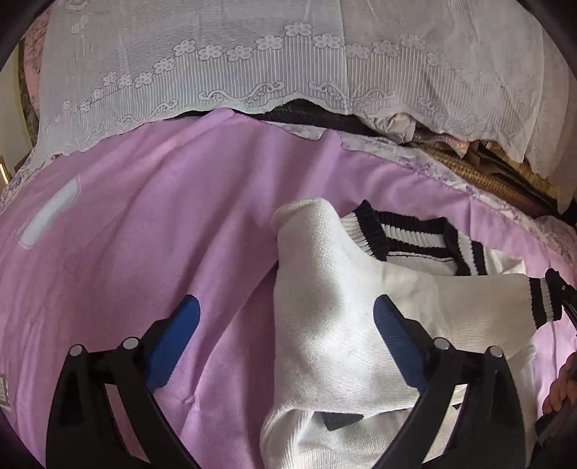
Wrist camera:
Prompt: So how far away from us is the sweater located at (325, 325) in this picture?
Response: 12.6 centimeters.

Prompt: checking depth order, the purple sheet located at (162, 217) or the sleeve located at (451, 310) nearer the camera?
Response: Closer: the sleeve

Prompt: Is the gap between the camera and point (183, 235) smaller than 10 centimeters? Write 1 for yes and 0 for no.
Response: 0

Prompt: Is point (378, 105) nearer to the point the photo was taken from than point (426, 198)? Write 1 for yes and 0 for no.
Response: 0

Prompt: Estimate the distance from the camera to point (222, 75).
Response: Maybe 34.4 centimeters.

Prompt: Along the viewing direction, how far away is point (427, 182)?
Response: About 27.4 centimeters from the camera.

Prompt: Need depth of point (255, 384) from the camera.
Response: 12.3 centimeters.

